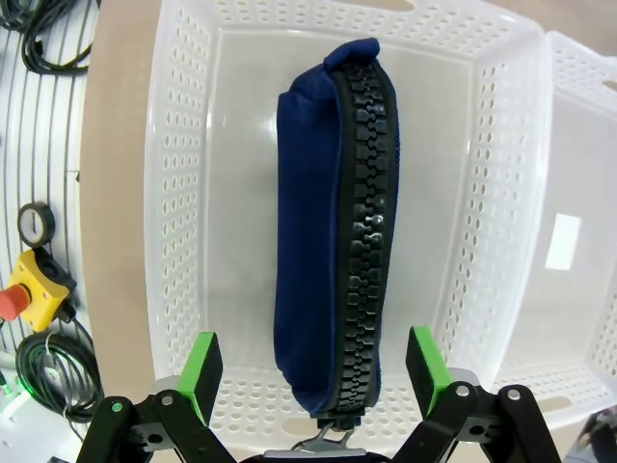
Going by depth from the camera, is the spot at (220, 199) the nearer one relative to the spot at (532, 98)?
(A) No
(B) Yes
(A)
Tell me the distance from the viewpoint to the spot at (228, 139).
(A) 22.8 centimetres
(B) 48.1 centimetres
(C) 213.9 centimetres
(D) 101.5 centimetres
(A)
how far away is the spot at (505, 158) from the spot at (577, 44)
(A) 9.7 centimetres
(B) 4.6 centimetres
(A)
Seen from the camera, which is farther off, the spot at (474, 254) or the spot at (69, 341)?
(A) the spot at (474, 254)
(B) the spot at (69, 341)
(B)
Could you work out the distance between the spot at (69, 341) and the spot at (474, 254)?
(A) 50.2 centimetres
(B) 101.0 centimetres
(A)
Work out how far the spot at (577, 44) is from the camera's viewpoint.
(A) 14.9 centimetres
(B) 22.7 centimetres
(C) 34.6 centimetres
(A)
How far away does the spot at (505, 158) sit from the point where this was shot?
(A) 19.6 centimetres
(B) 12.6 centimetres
(A)
